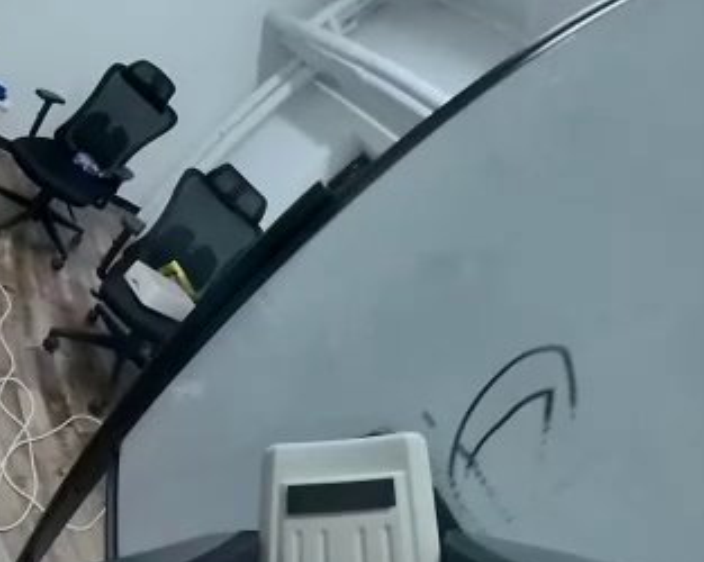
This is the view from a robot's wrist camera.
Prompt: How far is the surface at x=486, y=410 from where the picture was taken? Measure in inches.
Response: 4.7 inches.

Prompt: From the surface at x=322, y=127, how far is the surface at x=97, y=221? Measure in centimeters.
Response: 180.6 centimeters.

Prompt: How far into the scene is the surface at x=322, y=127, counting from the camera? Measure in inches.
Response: 104.4 inches.

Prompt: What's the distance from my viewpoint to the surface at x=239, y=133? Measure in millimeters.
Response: 2667 millimeters.

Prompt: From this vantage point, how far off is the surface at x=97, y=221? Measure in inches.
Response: 88.6 inches.

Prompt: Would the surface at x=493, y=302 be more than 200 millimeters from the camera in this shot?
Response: No.

